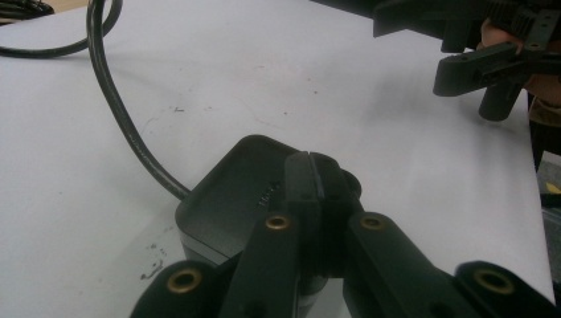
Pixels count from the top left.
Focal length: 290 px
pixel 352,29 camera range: 0.390 m
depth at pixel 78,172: 0.178 m
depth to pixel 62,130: 0.200 m
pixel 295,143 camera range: 0.222 m
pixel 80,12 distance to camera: 0.326 m
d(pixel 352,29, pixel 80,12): 0.334 m
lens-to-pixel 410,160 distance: 0.225 m
